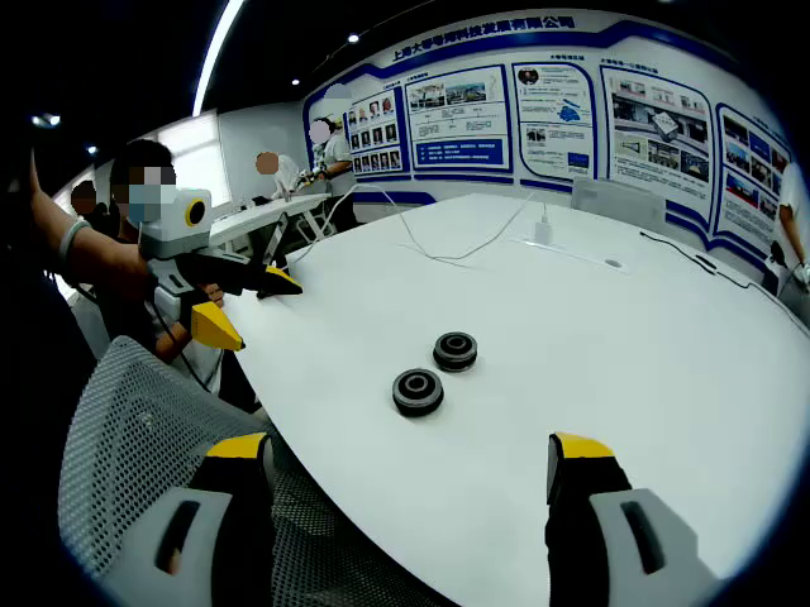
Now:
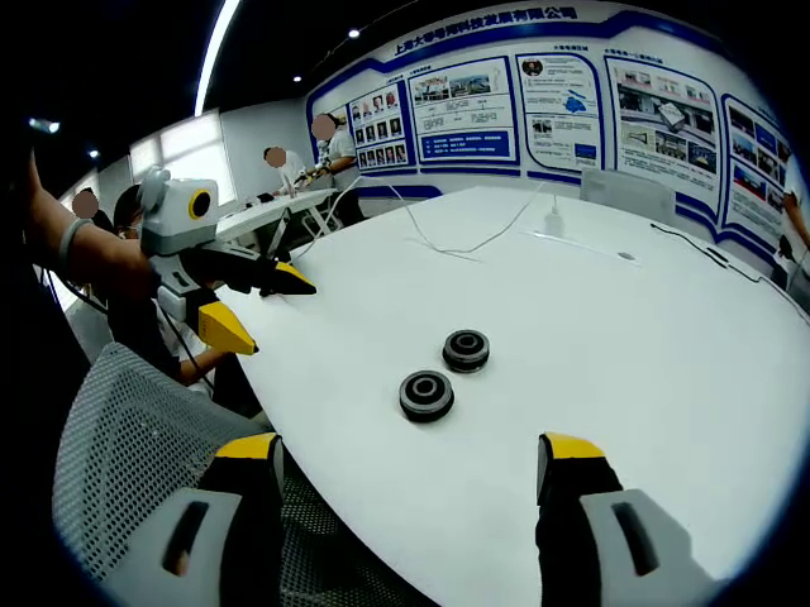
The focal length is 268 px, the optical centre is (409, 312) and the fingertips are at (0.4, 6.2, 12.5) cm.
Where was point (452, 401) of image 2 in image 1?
[442, 396]
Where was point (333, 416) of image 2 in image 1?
[329, 412]
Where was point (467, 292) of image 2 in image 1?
[457, 297]
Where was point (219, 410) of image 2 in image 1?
[221, 404]
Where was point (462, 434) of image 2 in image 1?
[454, 430]
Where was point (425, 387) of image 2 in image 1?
[417, 384]
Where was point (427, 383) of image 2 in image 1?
[418, 380]
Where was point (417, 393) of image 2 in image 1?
[409, 389]
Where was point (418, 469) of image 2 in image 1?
[411, 461]
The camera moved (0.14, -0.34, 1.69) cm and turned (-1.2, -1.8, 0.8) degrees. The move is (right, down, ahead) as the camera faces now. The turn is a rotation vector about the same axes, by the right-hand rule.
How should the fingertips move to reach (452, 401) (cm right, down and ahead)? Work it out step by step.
Same point in image 1: (442, 396)
Lens distortion: small
With the camera's turn undone = (442, 396) rotated by (1.2, 1.8, -0.8) degrees = (451, 390)
Shift in y = 390 - 401 = -11 px
Pixels from centre = 390 - 312 = 78 px
Depth = (focal length * move down - pixels from centre * move ahead) / shift = (268 * (-0.34) - 78 * 1.69) / (-11) = (-91.12 - 131.82) / (-11) = -222.94 / (-11) = 20.3 cm
Right of the camera ~ 3.4 cm
Down from the camera ~ 7.0 cm
Offset = (right, down, depth) - fingertips = (3.4, 7.0, 20.3) - (0.4, 6.2, 12.5) = (3.0, 0.8, 7.8) cm
Between the fingers? no
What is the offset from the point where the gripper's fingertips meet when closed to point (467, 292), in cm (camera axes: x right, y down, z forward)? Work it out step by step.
Same point in image 1: (457, 297)
Lens distortion: small
With the camera's turn undone = (457, 297) rotated by (1.2, 1.8, -0.8) degrees = (466, 291)
Shift in x = 466 - 467 = -1 px, too small to triangulate
Depth by eye ~ 35.6 cm
Right of the camera = (x - centre x) * depth / focal length = (467 - 409) * 35.6 / 268 = 7.7 cm
Down from the camera = (y - centre y) * depth / focal length = (292 - 312) * 35.6 / 268 = -2.7 cm
Offset = (right, down, depth) - fingertips = (7.7, -2.7, 35.6) - (0.4, 6.2, 12.5) = (7.3, -8.9, 23.1) cm
Between the fingers? no
